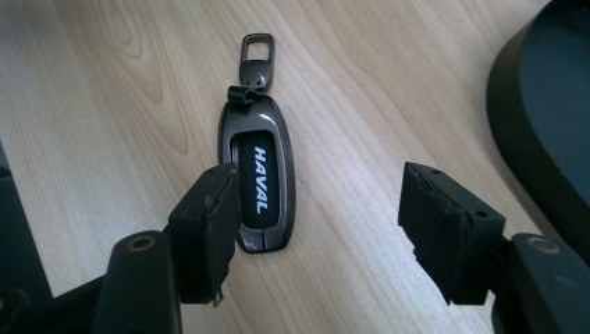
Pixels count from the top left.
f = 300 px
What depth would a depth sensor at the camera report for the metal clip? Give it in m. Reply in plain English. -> 0.201 m.
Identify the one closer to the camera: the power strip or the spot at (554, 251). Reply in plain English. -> I'd need a view that shows the power strip, and this one doesn't.
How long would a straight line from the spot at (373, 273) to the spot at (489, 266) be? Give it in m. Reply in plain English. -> roughly 0.103 m
